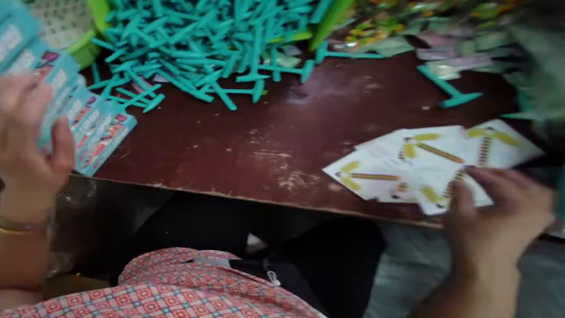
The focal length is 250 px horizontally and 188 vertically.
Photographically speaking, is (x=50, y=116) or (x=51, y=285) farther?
(x=51, y=285)

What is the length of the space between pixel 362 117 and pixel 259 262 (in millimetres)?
384

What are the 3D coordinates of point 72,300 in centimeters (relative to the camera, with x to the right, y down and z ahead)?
(-15.3, 15.1, 13.9)

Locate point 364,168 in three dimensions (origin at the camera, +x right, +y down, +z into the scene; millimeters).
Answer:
(122, 25, 544)

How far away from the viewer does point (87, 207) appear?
60.1 centimetres

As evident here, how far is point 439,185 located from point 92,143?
1.914 feet

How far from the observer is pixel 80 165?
1.181ft

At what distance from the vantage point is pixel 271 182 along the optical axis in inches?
19.24

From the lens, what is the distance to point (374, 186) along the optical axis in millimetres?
533

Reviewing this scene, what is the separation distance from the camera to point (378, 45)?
2.149 ft

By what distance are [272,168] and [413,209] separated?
239mm

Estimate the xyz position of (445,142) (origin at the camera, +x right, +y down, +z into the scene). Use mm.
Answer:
(238, -28, 605)

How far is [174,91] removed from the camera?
51.9 cm

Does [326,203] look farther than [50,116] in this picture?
Yes

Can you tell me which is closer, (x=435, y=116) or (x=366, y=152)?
(x=366, y=152)

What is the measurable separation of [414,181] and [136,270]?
0.496 meters

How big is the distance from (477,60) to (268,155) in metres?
0.421

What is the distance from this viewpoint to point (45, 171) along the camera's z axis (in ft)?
0.515

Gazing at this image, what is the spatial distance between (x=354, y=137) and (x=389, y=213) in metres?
0.179

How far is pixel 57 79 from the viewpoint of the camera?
256 mm

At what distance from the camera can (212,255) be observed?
390mm
